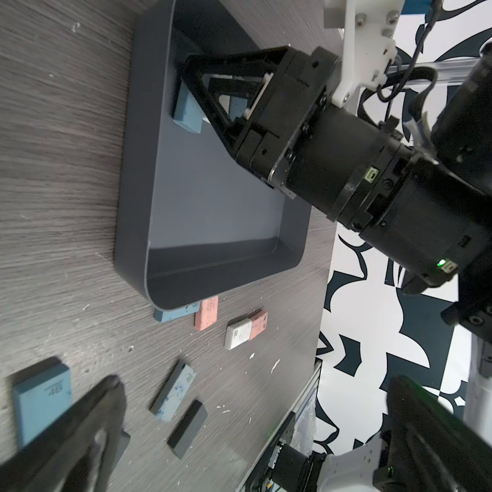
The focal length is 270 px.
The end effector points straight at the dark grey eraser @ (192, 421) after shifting 59 mm left and 198 mm down.
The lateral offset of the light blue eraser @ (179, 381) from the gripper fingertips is 65 mm left.
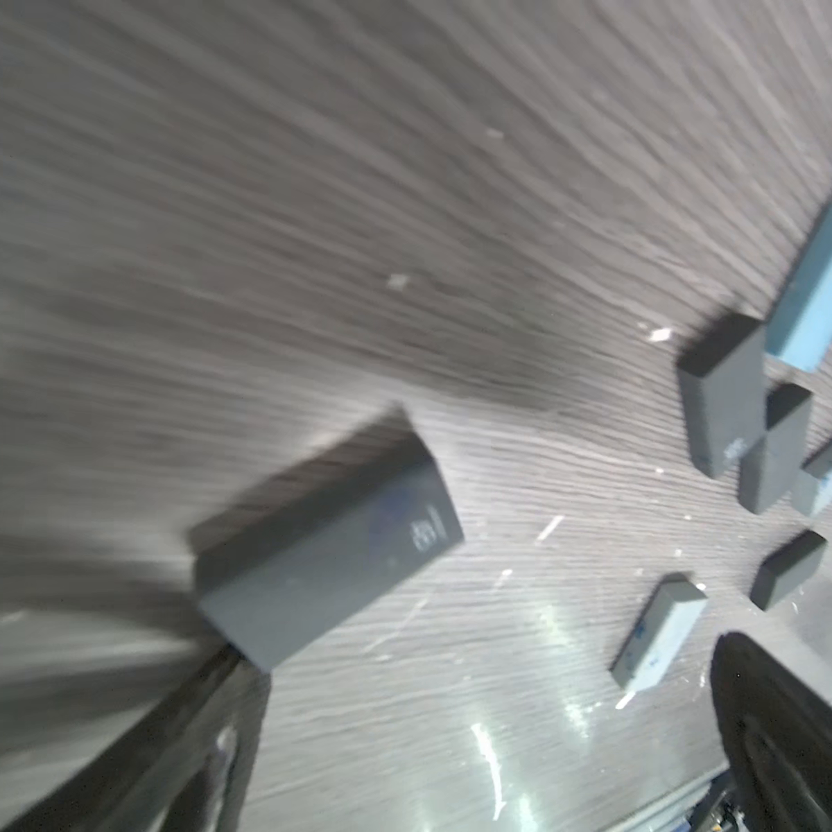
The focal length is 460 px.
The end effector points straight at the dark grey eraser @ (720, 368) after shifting 62 mm right and 40 mm up.
